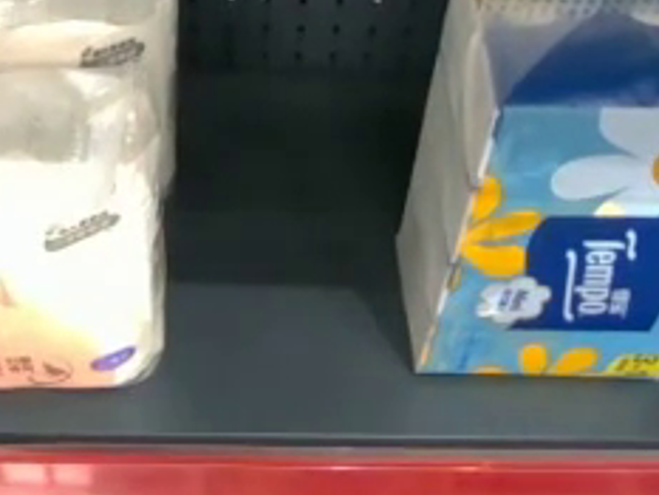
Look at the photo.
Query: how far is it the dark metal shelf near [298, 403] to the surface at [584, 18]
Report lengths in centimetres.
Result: 23.7 cm
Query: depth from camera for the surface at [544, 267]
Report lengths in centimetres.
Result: 43.4 cm
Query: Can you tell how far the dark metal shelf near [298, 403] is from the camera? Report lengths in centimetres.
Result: 49.0 cm
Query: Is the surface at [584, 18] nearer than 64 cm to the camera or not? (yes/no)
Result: Yes
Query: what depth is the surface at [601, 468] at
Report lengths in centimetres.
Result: 49.6 cm
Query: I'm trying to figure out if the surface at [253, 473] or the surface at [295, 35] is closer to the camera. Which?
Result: The surface at [253, 473]
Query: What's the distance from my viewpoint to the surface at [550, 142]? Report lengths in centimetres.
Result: 37.1 cm
